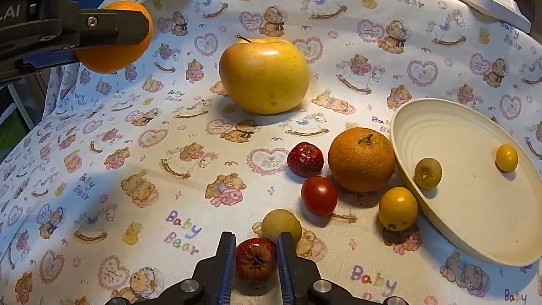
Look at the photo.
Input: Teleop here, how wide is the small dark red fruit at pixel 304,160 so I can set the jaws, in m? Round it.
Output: roughly 0.03 m
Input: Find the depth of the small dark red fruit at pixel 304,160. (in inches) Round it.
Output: roughly 7 in
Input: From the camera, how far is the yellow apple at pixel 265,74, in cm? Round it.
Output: roughly 20 cm
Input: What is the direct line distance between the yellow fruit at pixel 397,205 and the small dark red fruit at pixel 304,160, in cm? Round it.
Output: roughly 7 cm
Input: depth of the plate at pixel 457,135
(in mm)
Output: roughly 194 mm
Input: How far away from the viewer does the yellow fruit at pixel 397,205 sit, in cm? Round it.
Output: roughly 13 cm
